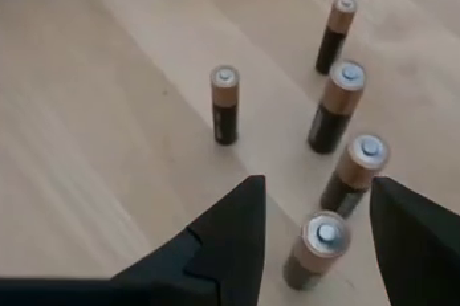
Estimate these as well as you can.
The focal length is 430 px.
Input: Suppose you stand behind the camera facing the same way. Which shoulder, left or right, is the copper-dark battery at (x=347, y=78) farther from? Format: JSON
Output: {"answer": "left"}
Input: To slide the copper-dark battery at (x=347, y=78) toward the centre of the photo, which side of it should you push on, left or right? Format: JSON
Output: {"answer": "right"}
